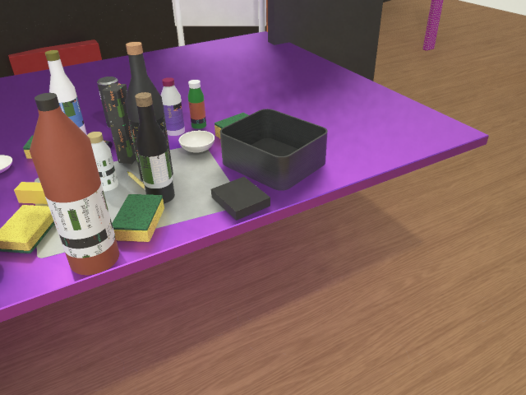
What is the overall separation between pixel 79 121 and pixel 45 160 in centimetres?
55.9

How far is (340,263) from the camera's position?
5.646ft

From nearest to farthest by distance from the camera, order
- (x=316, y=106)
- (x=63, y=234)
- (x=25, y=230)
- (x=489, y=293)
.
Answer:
(x=63, y=234)
(x=25, y=230)
(x=316, y=106)
(x=489, y=293)

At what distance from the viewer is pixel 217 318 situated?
1.52m

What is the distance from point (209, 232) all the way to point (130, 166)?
332 mm

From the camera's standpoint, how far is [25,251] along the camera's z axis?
2.794 ft

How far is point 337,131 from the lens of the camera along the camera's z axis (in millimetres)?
1240

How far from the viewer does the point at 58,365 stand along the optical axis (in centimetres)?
138.2

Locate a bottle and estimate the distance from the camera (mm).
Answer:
(173, 108), 1192 mm

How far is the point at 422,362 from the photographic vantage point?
53.83 inches

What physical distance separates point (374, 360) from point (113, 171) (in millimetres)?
930

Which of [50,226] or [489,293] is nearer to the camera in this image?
[50,226]

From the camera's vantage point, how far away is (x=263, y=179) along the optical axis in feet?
3.37

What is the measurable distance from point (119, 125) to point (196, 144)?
0.671 feet

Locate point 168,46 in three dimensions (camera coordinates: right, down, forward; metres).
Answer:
(-0.741, -1.188, 3.628)

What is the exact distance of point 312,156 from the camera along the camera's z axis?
1.04 meters

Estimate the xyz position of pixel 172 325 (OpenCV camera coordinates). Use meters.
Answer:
(-0.295, 0.416, 1.498)

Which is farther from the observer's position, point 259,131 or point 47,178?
point 259,131
